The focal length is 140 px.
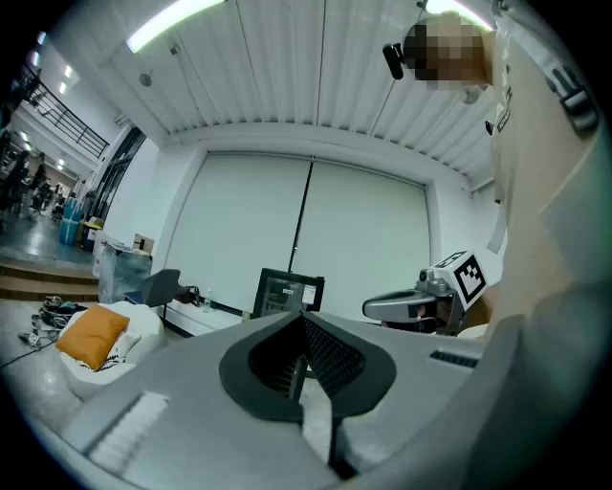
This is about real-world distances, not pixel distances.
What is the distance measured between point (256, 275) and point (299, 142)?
1761 millimetres

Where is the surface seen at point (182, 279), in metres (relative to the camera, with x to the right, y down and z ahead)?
(-1.558, 0.491, 1.482)

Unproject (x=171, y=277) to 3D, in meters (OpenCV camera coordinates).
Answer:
(-1.274, 0.342, 1.073)

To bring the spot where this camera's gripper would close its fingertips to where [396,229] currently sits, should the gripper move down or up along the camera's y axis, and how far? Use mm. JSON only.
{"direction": "up", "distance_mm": 208}

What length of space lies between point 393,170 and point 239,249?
230.8 cm

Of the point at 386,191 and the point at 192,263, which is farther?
the point at 386,191

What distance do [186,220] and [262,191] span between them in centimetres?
114.5

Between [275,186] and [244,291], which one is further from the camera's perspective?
[275,186]

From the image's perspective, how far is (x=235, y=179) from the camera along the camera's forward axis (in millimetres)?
1804

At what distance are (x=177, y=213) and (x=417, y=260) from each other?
3.28 m

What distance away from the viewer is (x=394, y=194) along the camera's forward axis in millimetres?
1756

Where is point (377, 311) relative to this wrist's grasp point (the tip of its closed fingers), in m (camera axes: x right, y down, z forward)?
(0.096, 0.047, 0.073)

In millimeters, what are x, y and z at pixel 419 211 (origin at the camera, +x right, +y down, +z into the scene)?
(1606, -427, 1697)

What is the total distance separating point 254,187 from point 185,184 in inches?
43.06

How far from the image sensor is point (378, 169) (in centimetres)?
183.2

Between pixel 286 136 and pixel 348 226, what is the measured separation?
1454mm

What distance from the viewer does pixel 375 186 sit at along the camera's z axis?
5.864ft

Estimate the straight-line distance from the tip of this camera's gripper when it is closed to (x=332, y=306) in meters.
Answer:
1.52

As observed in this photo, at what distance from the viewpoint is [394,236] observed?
1.62 metres

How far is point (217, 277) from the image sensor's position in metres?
1.50

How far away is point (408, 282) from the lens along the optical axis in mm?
1485

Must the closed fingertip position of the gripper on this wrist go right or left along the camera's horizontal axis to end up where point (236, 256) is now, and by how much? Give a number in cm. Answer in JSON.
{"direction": "left", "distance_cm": 78.9}

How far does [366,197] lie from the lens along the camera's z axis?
1.75m

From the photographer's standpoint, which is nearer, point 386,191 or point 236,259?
point 236,259

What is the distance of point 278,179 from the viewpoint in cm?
179.8
